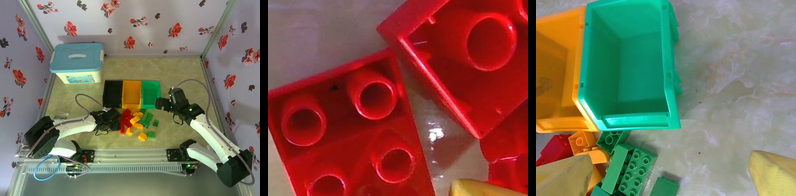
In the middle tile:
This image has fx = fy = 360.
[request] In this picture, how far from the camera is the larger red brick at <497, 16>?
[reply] Around 3.3 in.
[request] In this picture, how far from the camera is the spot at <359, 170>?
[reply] Around 3.6 in.
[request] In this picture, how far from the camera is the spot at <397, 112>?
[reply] Around 3.6 in.
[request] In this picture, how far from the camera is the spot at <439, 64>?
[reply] Around 3.6 in.
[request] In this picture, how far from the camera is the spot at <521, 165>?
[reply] Around 4.1 in.
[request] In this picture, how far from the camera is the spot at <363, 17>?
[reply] Around 3.7 in.
